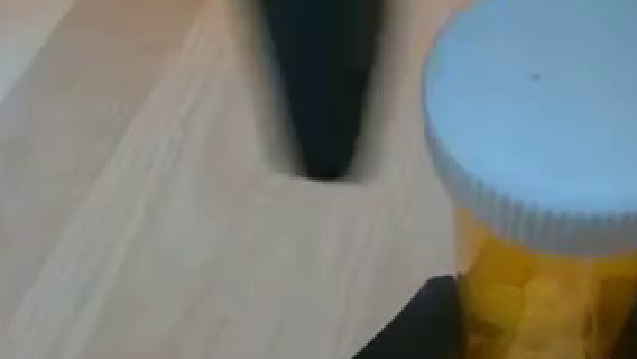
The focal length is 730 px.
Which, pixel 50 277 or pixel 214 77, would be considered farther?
pixel 214 77

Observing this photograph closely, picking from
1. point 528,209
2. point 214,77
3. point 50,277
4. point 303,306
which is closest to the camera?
point 528,209

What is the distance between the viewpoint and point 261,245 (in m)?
0.21

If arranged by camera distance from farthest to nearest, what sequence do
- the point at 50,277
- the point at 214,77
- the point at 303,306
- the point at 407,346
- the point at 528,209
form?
the point at 214,77, the point at 50,277, the point at 303,306, the point at 407,346, the point at 528,209

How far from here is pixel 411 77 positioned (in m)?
0.23

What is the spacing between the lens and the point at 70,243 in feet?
0.74

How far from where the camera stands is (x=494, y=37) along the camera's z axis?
0.06 m

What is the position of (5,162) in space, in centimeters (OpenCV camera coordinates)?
(-9.4, -0.5, 24.8)

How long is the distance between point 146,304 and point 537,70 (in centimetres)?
16.7

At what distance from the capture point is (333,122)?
6.1 centimetres

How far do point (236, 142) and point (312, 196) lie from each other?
0.03 m

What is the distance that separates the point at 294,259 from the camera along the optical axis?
0.21 meters

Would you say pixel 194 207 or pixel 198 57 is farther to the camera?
pixel 198 57

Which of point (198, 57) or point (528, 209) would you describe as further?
point (198, 57)

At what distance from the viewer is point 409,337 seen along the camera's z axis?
8.3 centimetres

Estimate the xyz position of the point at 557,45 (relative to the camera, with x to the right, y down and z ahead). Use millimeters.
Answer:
(21, -12, 61)

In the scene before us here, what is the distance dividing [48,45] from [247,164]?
0.10 m

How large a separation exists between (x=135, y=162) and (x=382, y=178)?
0.08m

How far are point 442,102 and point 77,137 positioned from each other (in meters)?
0.20

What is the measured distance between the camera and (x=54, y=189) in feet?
0.78

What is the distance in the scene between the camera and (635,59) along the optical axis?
5.9cm

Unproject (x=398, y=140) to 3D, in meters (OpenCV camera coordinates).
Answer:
(0.025, -0.012, 0.221)
